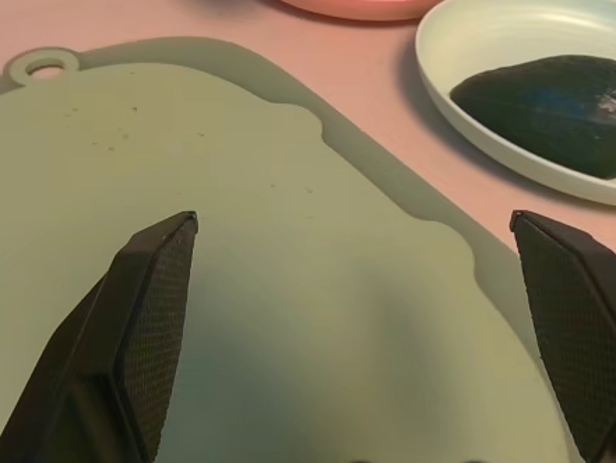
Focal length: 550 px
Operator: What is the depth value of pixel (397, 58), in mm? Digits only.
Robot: 321
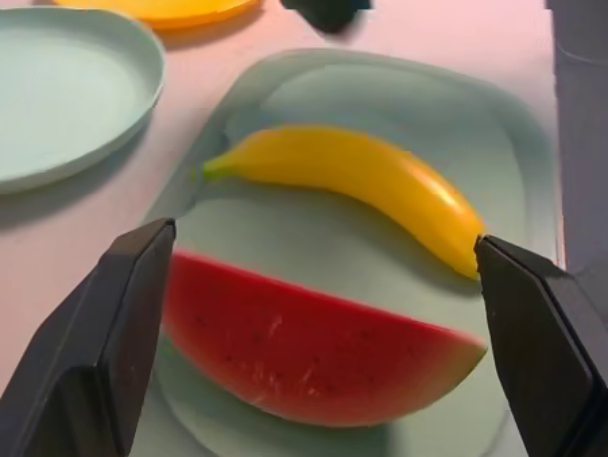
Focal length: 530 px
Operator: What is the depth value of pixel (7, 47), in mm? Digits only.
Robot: 375
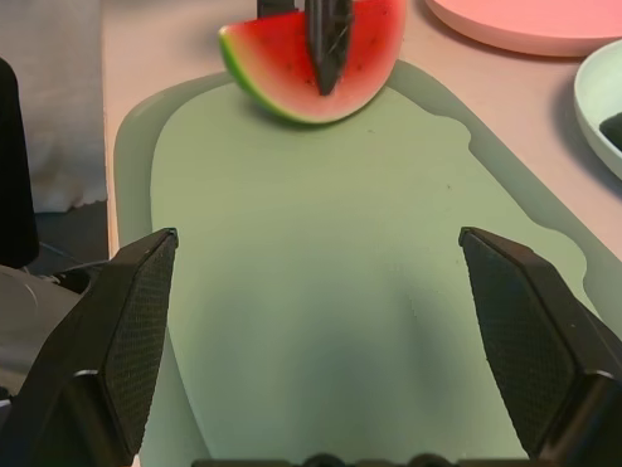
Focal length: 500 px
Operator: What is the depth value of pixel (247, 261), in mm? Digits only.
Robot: 230
